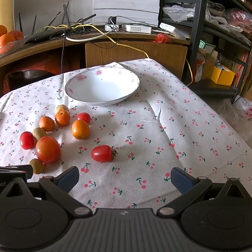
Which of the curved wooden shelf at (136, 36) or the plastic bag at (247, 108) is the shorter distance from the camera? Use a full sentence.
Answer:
Between the curved wooden shelf at (136, 36) and the plastic bag at (247, 108), the lens is nearest to the curved wooden shelf.
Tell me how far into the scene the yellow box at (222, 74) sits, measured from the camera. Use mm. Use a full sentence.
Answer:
Measured from the camera, the yellow box at (222, 74) is 780 mm away.
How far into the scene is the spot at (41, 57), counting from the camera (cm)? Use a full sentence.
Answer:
Looking through the camera, the spot at (41, 57) is about 48.7 cm away.
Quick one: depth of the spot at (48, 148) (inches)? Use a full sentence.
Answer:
Looking through the camera, the spot at (48, 148) is about 7.6 in away.
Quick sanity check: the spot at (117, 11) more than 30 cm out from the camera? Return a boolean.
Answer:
True
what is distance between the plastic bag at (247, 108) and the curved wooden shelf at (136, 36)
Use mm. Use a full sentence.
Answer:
The distance from the plastic bag at (247, 108) to the curved wooden shelf at (136, 36) is 861 mm.
